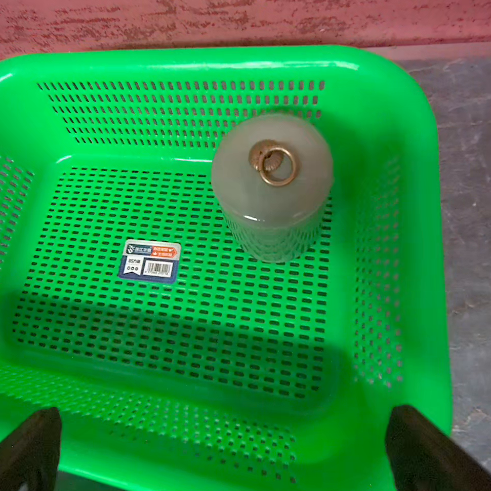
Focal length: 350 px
Is it false that the small sticker near (150,259) is bigger than the green basket near (225,385) in real life?
Answer: Yes
If the camera can't move and both are equally far away, which of the green basket near (225,385) or the small sticker near (150,259) would need a more telephoto setting to fill the picture?
Answer: The small sticker
